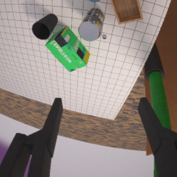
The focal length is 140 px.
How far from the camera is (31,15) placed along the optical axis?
0.480 m

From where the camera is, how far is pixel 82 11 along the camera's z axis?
0.436 meters

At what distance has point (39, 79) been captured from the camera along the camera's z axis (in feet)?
2.655

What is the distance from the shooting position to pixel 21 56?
683 mm

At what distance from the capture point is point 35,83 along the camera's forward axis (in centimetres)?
85.3

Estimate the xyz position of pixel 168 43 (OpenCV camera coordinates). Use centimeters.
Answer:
(58.0, -30.7, 85.2)

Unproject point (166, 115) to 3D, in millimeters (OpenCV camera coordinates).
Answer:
(252, 96, 406)

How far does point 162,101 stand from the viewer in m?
0.451

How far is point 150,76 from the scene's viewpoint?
1.860 ft

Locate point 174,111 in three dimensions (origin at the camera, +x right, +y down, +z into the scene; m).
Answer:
(0.471, 0.139, 0.669)

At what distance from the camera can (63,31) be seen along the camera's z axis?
462 millimetres

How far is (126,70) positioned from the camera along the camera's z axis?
0.616 metres
